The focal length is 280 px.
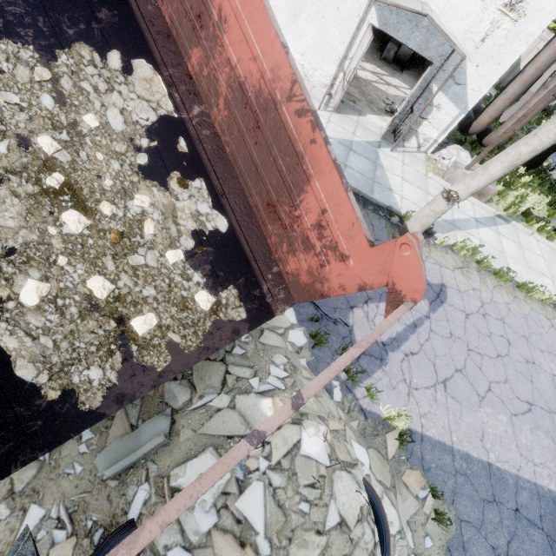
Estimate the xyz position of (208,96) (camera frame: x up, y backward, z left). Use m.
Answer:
(2.14, -3.28, 0.81)

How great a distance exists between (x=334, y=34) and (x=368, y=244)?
1023cm

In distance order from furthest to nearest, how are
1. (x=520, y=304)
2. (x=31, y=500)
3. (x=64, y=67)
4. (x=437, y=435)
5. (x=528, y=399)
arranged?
(x=520, y=304) → (x=528, y=399) → (x=437, y=435) → (x=31, y=500) → (x=64, y=67)

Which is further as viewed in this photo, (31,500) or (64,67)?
(31,500)

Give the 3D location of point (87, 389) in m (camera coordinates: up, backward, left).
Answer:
(-0.90, -2.25, 1.54)

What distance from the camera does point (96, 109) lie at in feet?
8.86

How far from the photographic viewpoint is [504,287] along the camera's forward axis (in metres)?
8.08

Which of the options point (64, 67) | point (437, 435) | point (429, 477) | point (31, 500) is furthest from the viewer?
point (437, 435)

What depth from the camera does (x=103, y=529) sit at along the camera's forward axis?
2.74 meters

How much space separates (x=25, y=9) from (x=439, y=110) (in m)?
11.4

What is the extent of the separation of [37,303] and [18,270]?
30cm

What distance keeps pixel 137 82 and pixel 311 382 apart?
345cm

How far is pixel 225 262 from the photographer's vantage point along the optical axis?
10.3 ft

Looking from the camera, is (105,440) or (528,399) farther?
(528,399)

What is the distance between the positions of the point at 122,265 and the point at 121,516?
2.51 meters

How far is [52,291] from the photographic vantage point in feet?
7.40

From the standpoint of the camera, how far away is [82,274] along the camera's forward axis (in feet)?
7.81

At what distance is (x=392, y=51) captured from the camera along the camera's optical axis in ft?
47.0

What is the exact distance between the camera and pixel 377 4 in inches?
326

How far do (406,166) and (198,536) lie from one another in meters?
10.9

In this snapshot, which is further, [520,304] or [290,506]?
[520,304]

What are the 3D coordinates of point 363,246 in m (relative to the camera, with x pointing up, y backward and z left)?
(0.28, -2.42, -0.75)

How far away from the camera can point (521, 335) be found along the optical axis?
23.7 feet
